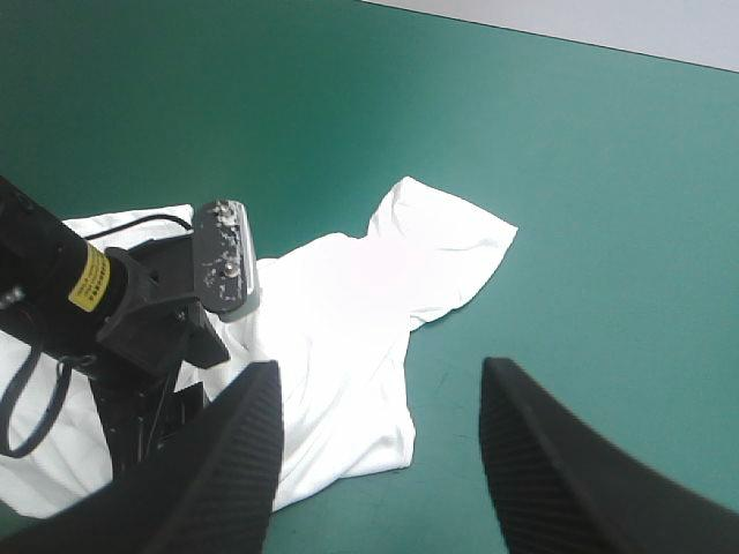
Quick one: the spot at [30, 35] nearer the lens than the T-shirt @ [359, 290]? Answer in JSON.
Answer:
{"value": false}
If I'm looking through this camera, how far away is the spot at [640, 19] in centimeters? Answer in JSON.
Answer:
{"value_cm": 63.0}
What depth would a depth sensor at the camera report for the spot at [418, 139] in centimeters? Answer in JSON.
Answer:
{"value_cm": 57.6}
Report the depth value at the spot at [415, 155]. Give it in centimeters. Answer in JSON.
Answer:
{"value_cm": 56.7}
